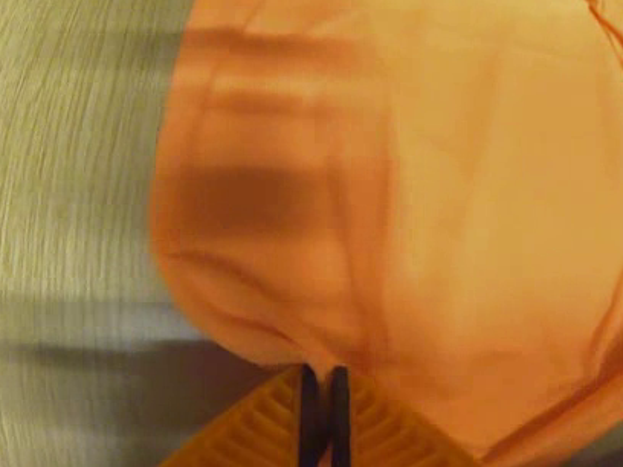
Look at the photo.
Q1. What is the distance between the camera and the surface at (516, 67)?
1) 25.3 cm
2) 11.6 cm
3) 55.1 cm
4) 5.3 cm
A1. 1

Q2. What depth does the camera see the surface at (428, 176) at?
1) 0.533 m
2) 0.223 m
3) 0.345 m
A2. 2

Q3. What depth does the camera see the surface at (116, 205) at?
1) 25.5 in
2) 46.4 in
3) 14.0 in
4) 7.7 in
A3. 4

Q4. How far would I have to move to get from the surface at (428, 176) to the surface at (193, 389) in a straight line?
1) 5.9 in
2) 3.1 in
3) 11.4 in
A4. 1

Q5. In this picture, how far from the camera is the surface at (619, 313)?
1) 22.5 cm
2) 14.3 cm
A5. 1

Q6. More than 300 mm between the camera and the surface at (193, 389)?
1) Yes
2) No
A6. 2

